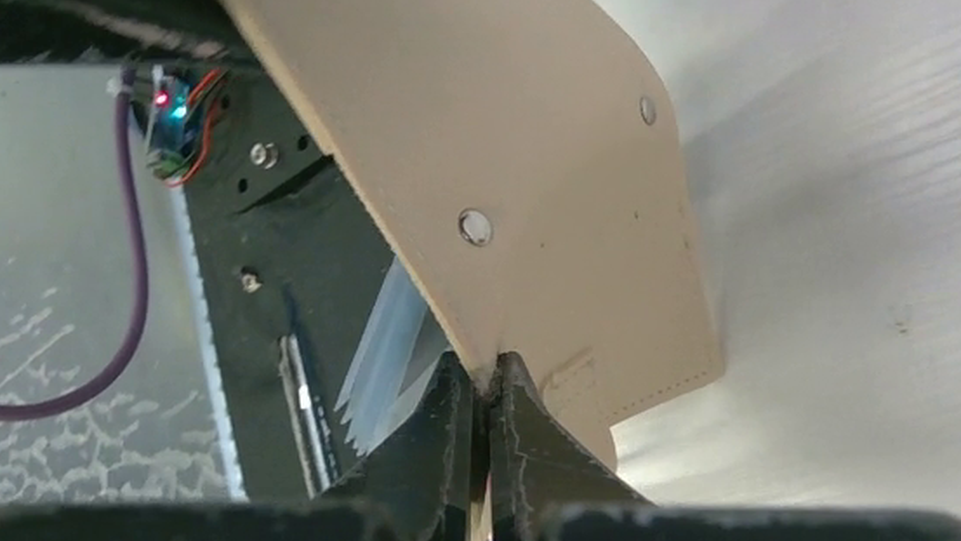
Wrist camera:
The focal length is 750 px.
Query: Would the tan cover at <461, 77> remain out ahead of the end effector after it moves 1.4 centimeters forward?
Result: yes
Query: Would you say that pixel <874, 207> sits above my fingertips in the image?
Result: yes
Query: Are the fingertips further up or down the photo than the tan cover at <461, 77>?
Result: down
